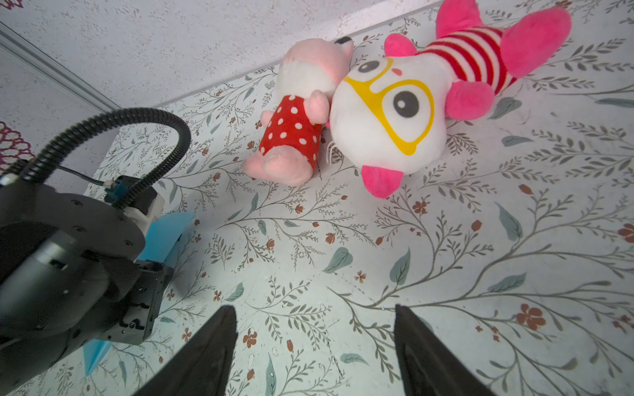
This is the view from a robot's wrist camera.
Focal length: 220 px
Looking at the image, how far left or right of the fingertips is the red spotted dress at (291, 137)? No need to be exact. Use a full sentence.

The lateral move that lines the hand up with the red spotted dress at (291, 137) is 2 cm left.

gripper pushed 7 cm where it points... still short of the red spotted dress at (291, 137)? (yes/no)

yes

